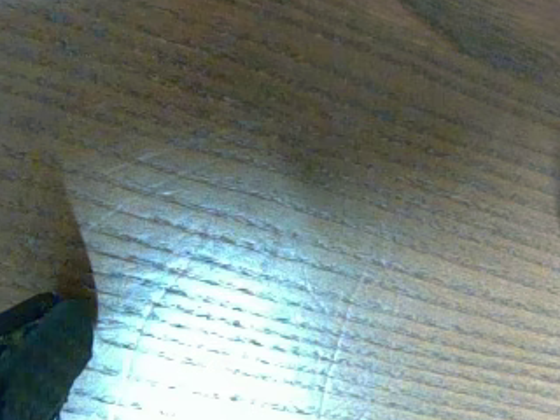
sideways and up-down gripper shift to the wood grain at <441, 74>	0.017 metres right, then 0.036 metres up
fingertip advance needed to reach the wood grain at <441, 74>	0.025 metres
